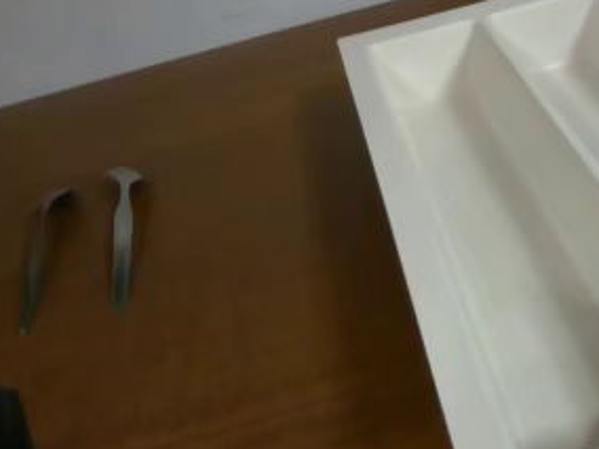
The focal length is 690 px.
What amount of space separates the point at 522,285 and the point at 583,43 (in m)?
0.206

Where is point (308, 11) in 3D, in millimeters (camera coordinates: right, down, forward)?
(9, -191, 605)

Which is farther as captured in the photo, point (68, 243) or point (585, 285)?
point (68, 243)

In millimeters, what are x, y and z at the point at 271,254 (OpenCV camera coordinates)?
(-15, 16, 383)

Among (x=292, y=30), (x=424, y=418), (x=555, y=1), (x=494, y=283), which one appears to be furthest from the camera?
(x=292, y=30)

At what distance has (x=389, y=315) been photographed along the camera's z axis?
0.325 meters

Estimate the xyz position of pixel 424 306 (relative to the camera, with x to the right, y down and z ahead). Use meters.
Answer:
(0.048, 0.031, 0.259)

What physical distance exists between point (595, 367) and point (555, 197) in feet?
0.299

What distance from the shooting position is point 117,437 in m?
0.317

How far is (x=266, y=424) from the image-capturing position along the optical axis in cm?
30.0

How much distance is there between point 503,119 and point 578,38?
0.316 ft

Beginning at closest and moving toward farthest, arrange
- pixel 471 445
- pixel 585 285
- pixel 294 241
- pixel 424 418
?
pixel 471 445, pixel 424 418, pixel 585 285, pixel 294 241

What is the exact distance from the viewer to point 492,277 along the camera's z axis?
328 millimetres

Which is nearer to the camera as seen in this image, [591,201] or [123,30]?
[591,201]

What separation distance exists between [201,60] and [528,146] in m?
0.338

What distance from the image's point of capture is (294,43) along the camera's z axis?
583mm

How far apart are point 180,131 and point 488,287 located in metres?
0.281

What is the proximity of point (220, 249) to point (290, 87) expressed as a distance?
7.01 inches

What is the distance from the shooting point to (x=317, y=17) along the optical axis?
0.608 m

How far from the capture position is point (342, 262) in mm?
362

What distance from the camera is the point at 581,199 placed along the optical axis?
0.995ft

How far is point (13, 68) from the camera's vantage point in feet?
2.038
